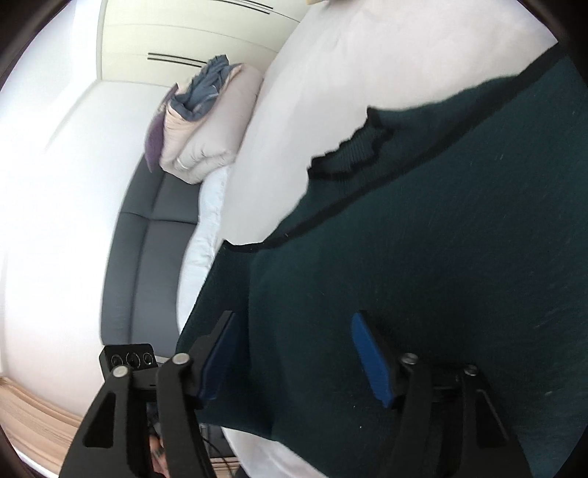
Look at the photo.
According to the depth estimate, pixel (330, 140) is 10.2 inches from the camera.
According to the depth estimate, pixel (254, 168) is 22.9 inches from the camera.
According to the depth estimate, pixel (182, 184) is 48.8 inches from the camera.
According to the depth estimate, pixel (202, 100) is 29.4 inches from the camera.
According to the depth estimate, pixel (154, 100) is 54.3 inches from the camera.
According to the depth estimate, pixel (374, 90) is 7.4 inches from the camera.
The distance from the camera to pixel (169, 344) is 39.5 inches.
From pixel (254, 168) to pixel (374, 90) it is 17.5 inches.
